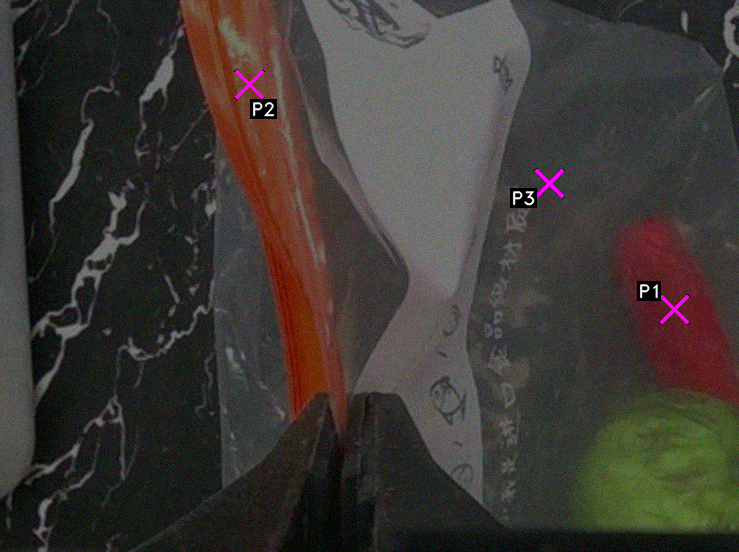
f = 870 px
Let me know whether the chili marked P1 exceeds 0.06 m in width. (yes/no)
no
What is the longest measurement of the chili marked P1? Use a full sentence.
In the real world, the longest dimension of the chili marked P1 is about 0.077 m.
